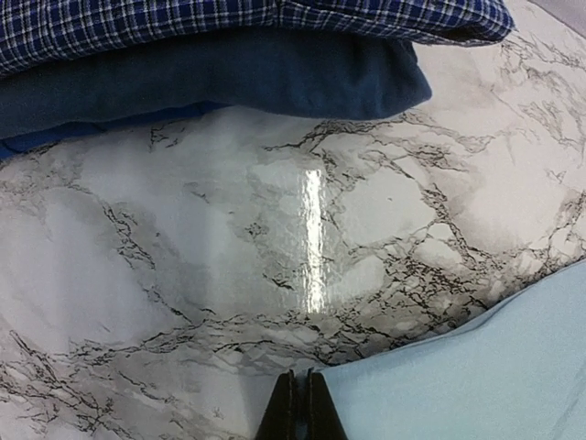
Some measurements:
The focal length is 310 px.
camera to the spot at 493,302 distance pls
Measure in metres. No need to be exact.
Somewhere near 0.17 m.
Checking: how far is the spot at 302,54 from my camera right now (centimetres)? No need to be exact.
The camera is 10 cm from the spot at 302,54.
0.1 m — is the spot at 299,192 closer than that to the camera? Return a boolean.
False
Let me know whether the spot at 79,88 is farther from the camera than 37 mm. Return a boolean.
True
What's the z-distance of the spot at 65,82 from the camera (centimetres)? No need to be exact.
About 9 cm.
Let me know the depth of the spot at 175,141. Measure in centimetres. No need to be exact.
It's roughly 15 cm from the lens.
